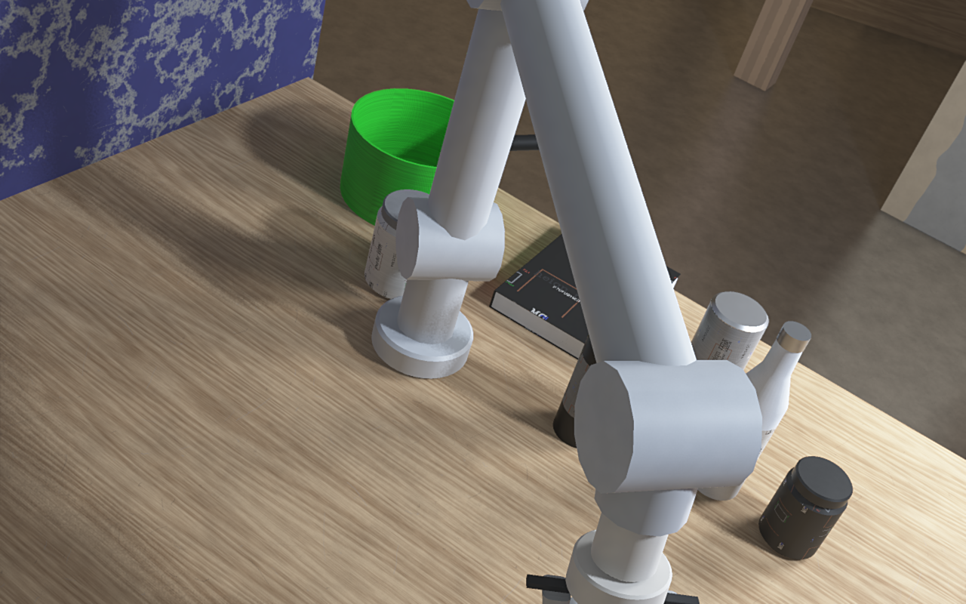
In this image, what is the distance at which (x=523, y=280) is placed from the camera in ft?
4.610

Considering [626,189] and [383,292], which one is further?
[383,292]

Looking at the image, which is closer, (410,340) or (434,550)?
(434,550)

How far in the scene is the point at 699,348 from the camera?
134.8 centimetres

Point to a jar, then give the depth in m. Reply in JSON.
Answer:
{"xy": [805, 507], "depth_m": 1.131}

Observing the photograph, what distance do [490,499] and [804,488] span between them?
32.6 cm

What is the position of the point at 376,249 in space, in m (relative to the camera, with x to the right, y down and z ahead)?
(-0.129, -0.064, 1.323)

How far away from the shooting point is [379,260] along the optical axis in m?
1.325

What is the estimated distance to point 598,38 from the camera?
375.2 centimetres

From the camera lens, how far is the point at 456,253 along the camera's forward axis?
3.815 ft

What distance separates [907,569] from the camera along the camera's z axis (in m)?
1.212

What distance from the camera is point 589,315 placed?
792mm

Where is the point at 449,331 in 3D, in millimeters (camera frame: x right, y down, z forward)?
(-39, 34, 1257)

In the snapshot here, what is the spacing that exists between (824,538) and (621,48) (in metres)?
2.808

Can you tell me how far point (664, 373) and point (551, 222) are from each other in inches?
34.23

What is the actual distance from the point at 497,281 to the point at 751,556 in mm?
485

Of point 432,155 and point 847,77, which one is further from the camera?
point 847,77

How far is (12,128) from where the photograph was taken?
1276mm
